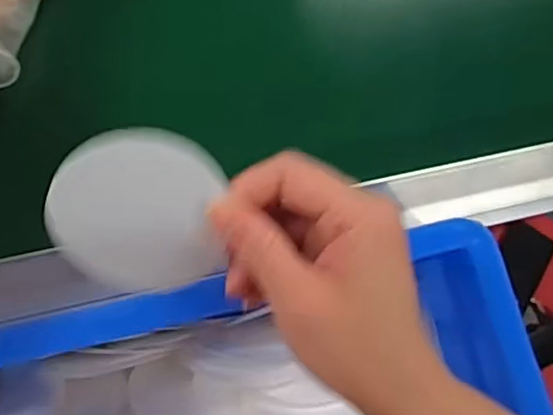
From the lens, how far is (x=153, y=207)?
0.241m

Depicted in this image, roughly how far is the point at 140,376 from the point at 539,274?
2.495ft

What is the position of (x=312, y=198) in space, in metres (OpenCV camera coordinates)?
(0.013, -0.003, 0.237)

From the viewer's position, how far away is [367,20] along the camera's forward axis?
1.297 feet

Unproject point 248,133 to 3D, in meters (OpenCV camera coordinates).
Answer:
(-0.020, -0.048, 0.406)

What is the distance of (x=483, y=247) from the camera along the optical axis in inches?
12.79

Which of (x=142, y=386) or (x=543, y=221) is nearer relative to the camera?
(x=142, y=386)

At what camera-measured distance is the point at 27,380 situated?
365 mm

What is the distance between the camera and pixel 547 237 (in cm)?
96.7

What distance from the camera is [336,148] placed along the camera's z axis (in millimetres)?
415

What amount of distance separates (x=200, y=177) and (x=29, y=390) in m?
0.214

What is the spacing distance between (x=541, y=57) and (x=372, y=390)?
0.915 ft

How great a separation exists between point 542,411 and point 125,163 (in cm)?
24.1

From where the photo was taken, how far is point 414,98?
40.6 cm

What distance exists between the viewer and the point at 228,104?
0.399m

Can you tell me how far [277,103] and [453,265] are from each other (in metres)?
0.149

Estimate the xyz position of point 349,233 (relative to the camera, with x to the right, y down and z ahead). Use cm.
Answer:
(2.6, 0.9, 23.2)

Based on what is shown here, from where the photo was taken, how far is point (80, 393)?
36.2 cm

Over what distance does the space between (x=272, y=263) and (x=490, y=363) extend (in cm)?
16.5
